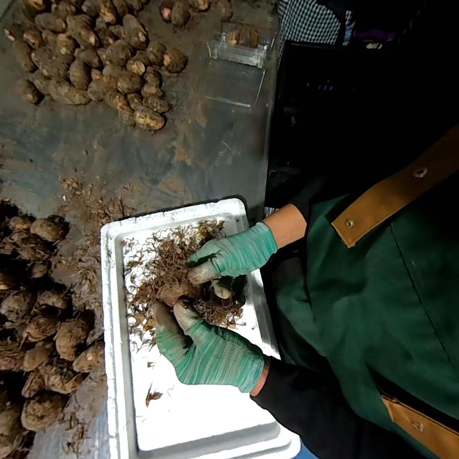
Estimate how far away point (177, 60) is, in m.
0.567
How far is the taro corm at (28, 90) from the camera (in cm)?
57.5
